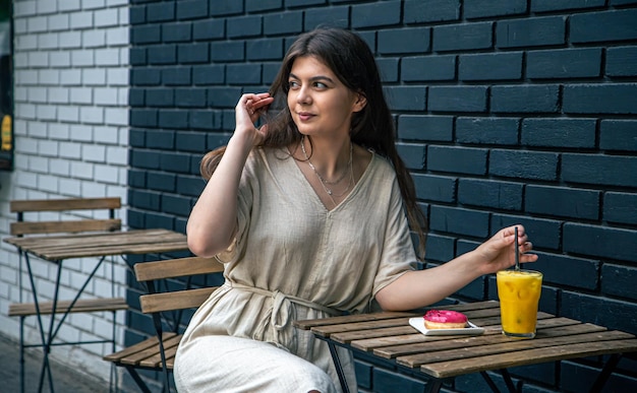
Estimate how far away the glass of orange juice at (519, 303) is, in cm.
263.1
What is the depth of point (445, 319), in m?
2.70
